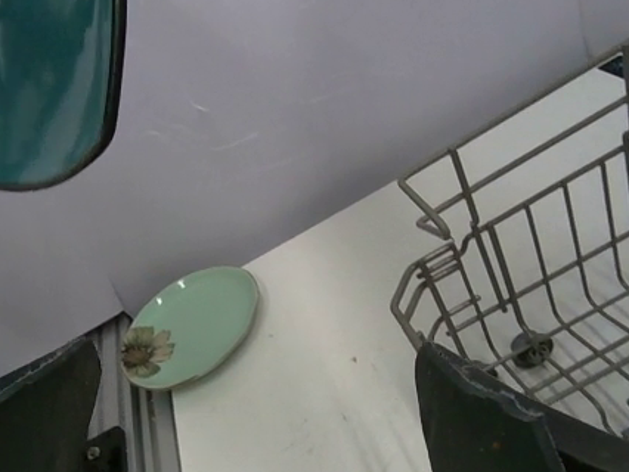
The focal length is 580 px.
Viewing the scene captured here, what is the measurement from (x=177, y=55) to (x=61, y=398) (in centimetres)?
62.2

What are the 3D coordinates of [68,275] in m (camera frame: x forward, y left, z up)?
(0.764, 0.334, -0.053)

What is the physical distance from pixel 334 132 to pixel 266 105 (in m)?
0.101

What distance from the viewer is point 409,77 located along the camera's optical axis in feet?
2.556

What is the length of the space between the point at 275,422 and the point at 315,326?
0.124 metres

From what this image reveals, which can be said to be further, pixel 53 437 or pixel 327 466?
pixel 327 466

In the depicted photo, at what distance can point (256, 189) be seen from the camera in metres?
0.787

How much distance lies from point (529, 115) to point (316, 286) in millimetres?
358

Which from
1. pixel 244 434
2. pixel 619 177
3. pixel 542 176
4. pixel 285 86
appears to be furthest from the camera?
pixel 285 86

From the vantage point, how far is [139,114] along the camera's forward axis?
2.283 ft

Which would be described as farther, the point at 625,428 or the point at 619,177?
the point at 619,177

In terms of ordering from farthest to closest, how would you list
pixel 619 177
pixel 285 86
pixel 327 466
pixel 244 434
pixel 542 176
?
pixel 285 86 > pixel 542 176 > pixel 619 177 > pixel 244 434 > pixel 327 466

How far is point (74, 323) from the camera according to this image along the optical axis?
80.0 cm

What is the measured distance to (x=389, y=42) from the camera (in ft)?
2.455

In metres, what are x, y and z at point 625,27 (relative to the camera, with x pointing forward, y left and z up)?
(0.761, -0.384, 0.257)

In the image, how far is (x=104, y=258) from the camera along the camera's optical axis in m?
0.768

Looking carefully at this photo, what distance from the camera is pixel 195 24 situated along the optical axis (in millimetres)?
670

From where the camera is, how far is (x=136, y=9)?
64.6cm

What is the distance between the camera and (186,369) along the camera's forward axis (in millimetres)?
666

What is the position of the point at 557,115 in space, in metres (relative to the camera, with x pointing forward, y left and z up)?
(0.752, -0.302, 0.148)

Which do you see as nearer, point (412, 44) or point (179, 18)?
point (179, 18)

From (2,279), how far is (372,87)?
1.792 feet

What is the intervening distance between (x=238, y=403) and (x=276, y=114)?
363 millimetres
